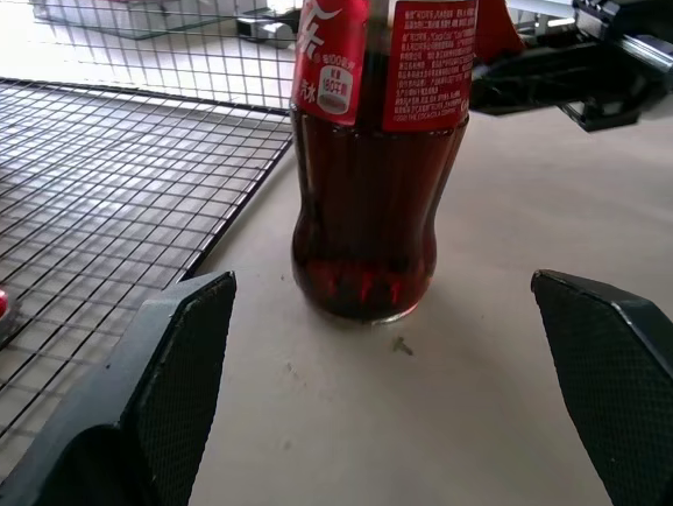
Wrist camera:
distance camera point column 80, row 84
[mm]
The depth is 370 mm.
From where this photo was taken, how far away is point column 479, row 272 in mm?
Approximately 198 mm.
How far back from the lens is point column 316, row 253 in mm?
Roughly 173 mm from the viewpoint.
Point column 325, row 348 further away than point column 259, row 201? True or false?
false
